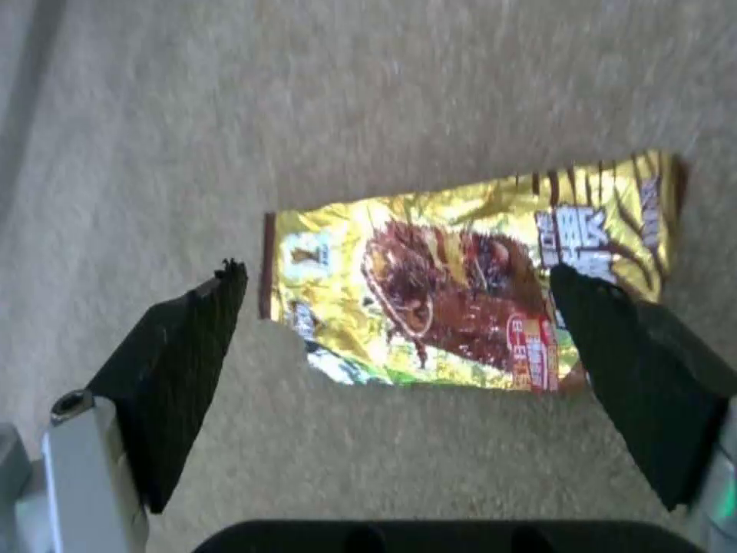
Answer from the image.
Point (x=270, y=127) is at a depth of 277 millimeters.
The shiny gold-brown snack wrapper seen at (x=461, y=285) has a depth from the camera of 188 millimeters.
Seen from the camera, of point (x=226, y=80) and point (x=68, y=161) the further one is point (x=68, y=161).
